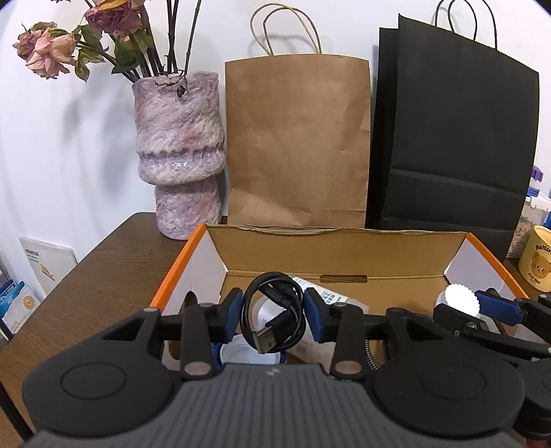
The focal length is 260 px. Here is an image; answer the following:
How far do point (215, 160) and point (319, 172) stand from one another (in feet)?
0.470

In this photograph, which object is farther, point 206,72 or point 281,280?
point 206,72

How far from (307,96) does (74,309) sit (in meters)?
0.403

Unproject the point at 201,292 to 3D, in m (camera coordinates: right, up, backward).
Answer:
(-0.070, -0.060, -0.235)

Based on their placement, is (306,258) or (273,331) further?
(306,258)

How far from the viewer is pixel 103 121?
41.4cm

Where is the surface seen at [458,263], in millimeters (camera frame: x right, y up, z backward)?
(237, -42, -266)

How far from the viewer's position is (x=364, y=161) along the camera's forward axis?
1.076 feet

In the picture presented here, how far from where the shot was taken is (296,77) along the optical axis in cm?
29.8

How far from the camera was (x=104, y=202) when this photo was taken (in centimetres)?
50.9

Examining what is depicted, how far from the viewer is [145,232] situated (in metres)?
0.400

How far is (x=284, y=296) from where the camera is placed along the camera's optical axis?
5.96 inches

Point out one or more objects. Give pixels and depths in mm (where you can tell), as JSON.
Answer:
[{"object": "brown table", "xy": [103, 275], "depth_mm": 295}, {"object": "black paper bag", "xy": [451, 144], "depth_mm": 254}, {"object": "coiled black USB cable", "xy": [275, 312]}, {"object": "open orange-edged cardboard box", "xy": [330, 251], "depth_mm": 285}, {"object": "brown paper bag", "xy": [298, 141], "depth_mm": 329}]

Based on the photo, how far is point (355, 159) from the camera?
32.7cm

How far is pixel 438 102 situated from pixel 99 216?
709mm

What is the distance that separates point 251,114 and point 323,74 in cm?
11.5

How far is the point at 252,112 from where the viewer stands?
33.3cm

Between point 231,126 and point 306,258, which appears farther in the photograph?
point 231,126
